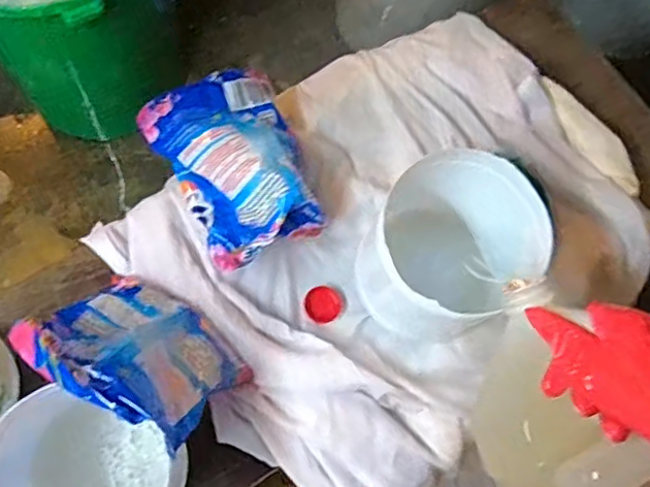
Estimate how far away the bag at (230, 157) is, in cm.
67.2
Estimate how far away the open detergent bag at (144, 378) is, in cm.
57.1
